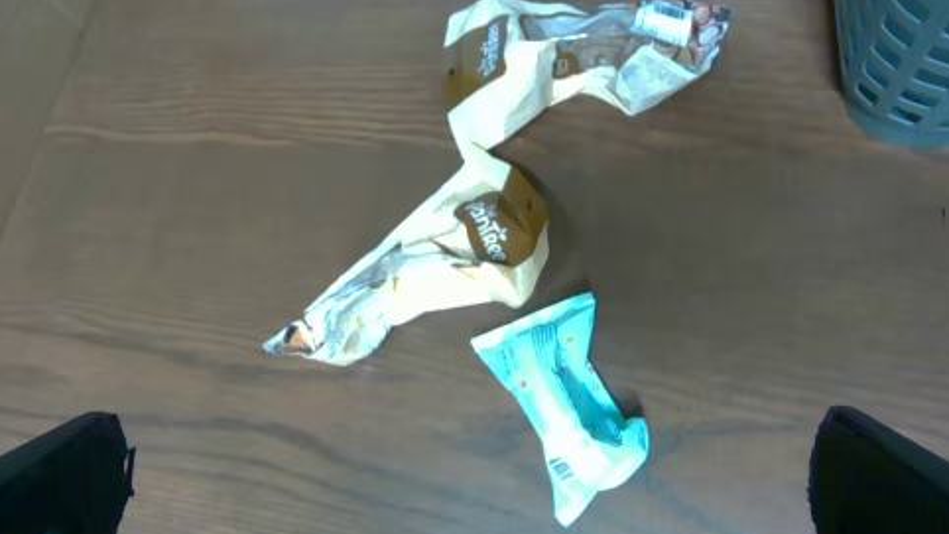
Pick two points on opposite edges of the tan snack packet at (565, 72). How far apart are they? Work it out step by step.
True size ≈ 19.1 cm
Edges: (446, 70), (700, 75)
Size in the image = √((700 − 446)² + (75 − 70)²) = 254 px
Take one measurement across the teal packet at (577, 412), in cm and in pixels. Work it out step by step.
True size ≈ 11.4 cm
Edges: (530, 315), (613, 487)
Size in the image = √((613 − 530)² + (487 − 315)²) = 191 px
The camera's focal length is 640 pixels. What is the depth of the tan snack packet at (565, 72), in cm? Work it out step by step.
Distance from the camera = focal length × true size / size in the image = 640 × 19.1 / 254 = 48.1 cm
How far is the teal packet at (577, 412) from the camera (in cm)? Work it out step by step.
Distance from the camera = focal length × true size / size in the image = 640 × 11.4 / 191 = 38.2 cm
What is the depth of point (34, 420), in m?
0.53
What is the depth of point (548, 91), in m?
0.49
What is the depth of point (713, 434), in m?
0.39
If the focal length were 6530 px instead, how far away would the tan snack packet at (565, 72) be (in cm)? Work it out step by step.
Distance from the camera = focal length × true size / size in the image = 6530 × 19.1 / 254 = 491.0 cm
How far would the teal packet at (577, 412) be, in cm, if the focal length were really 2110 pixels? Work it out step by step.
Distance from the camera = focal length × true size / size in the image = 2110 × 11.4 / 191 = 125.9 cm
